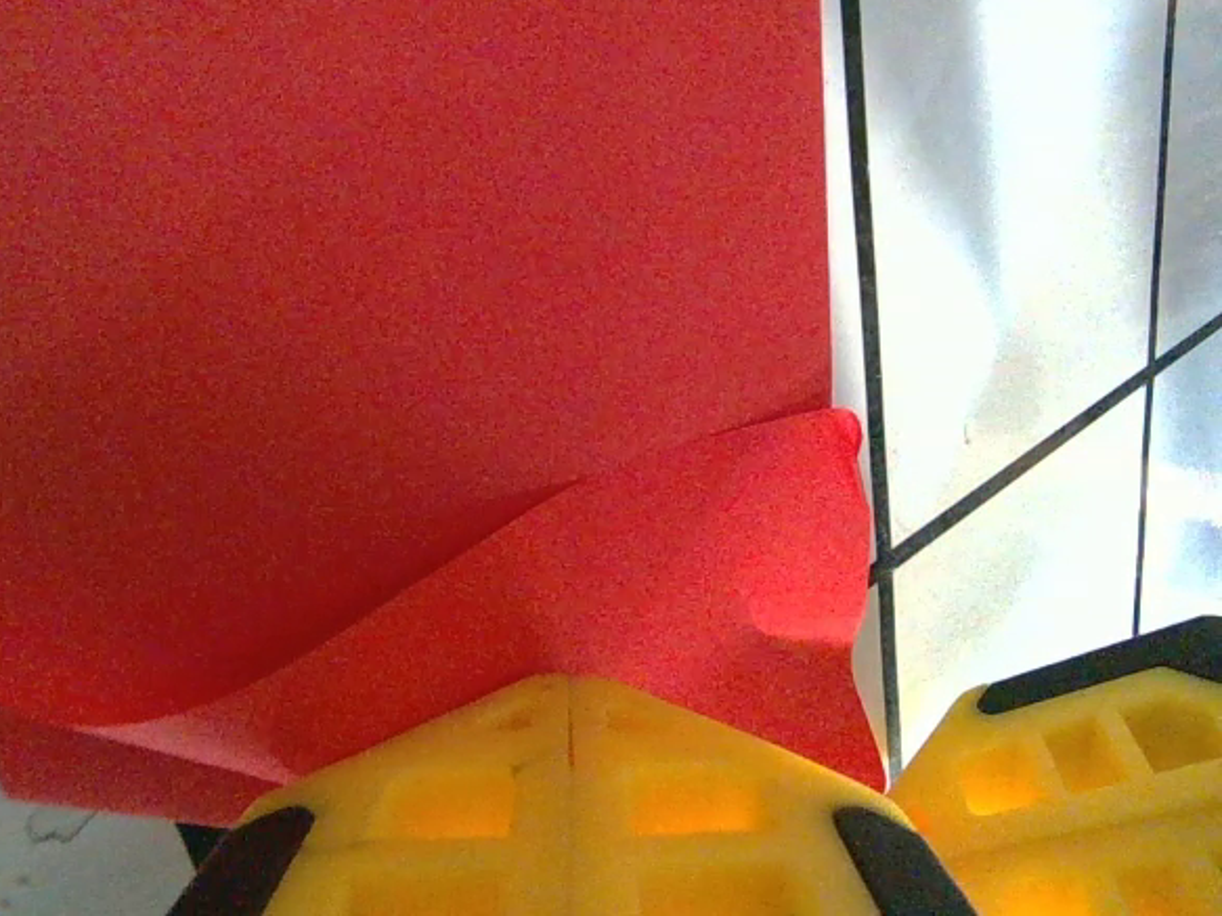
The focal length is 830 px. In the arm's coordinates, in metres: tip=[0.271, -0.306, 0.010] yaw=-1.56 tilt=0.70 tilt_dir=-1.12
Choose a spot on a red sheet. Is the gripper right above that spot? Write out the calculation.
Red sheet: pixel (315, 235)
Spot straight below the gripper: (551, 714)
Error right in the image ≈ -0.025 m
Error up in the image ≈ 0.053 m
Image right, in the arm's axes = (cos(yaw), sin(yaw)) = (cos(-1.56), sin(-1.56)) = (0.011, -1.000)
Image up, in the arm's axes = (-sin(yaw), cos(yaw)) = (1.000, 0.011)
Move = error right × image right + error up × image up = -0.025 × (0.011, -1.000) + 0.053 × (1.000, 0.011) = (0.053, 0.026) m
New position = tip + move = (0.271, -0.306) + (0.053, 0.026) = (0.324, -0.280) m
Length of the move = √(0.053² + 0.026²) = 0.059 m
Lined up (within 0.02 m)? 0.059 ≥ 0.02, so no
